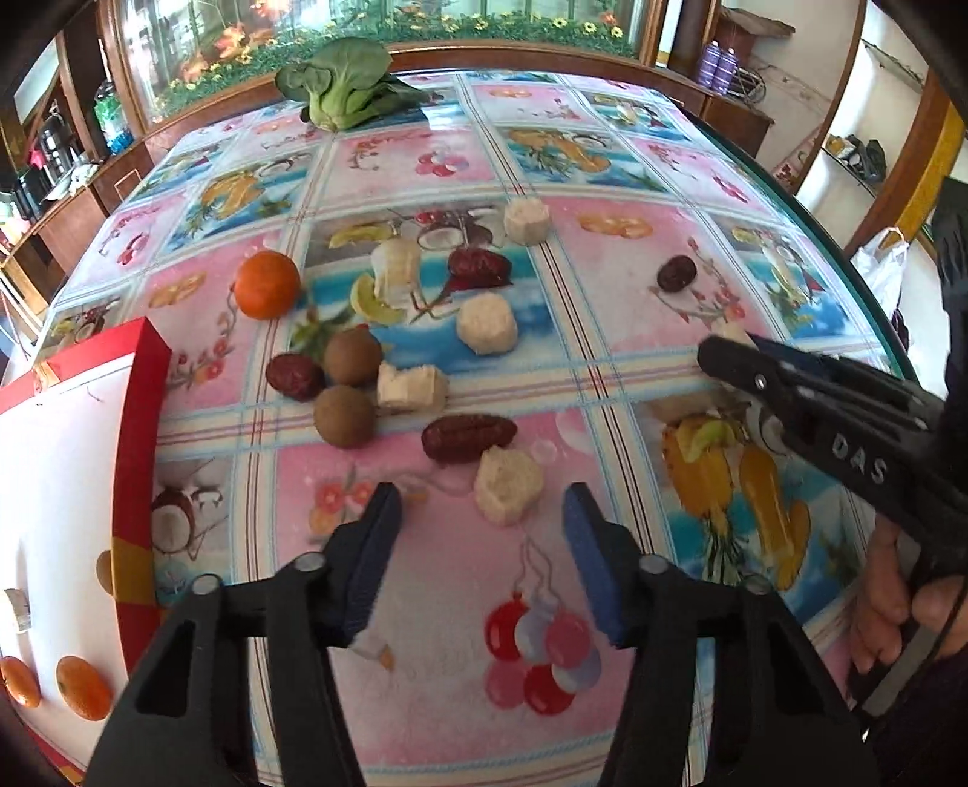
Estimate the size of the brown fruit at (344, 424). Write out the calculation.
True span ≈ 2.2 cm
Endpoints: (344, 385), (344, 448)
Span in the image = 448 − 385 = 63 px
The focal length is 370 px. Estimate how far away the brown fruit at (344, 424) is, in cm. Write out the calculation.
Distance = focal length × true span ÷ span in the image = 370 × 2.2 ÷ 63 = 12.9 cm
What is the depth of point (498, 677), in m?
0.095
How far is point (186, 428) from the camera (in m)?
0.131
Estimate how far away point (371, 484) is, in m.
0.126
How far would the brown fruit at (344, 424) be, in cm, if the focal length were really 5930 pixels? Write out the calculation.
Distance = focal length × true span ÷ span in the image = 5930 × 2.2 ÷ 63 = 207.1 cm
